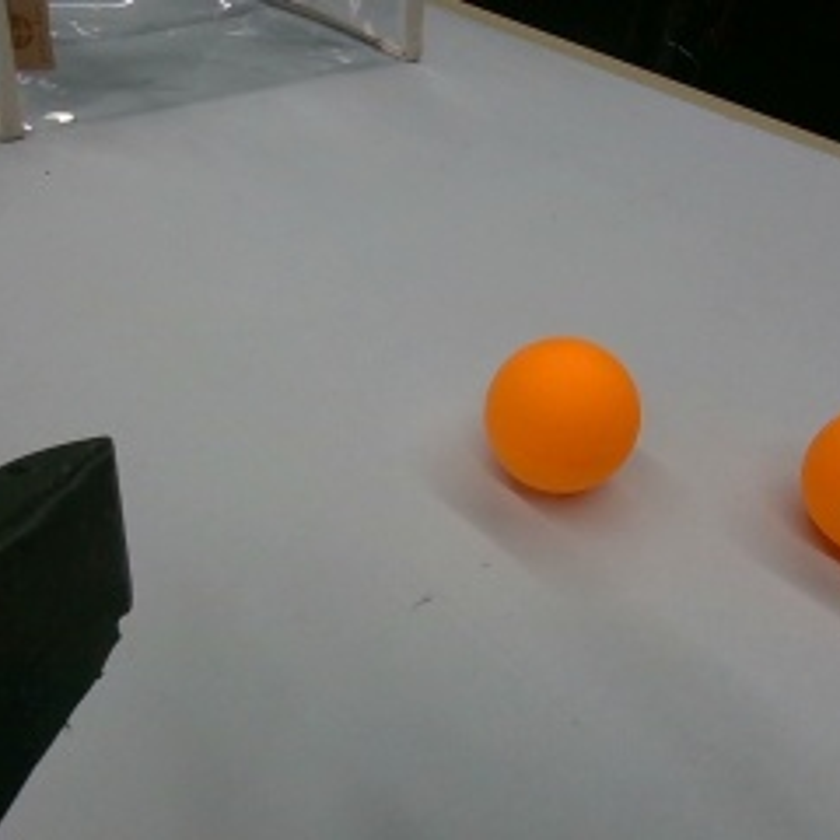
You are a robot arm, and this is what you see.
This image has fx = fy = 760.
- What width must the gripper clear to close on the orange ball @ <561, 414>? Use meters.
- 0.038m
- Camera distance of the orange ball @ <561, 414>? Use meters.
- 0.183m
